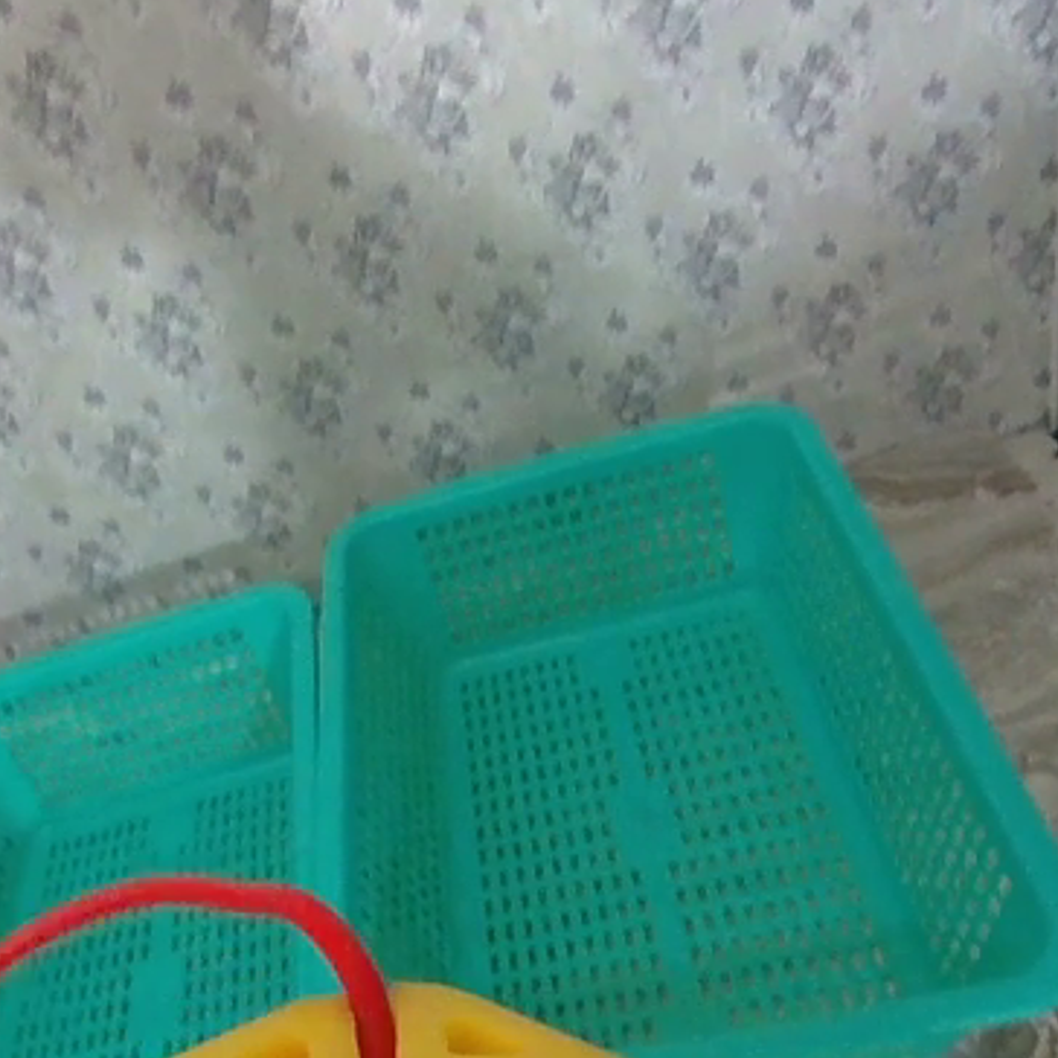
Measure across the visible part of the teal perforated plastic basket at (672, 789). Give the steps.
True span ≈ 26.3 cm
Edges: (320, 875), (968, 690)
Span in pixels = √((968 - 320)² + (875 - 690)²) = 674 px
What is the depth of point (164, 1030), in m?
0.570
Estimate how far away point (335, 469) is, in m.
0.683
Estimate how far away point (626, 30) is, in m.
0.532
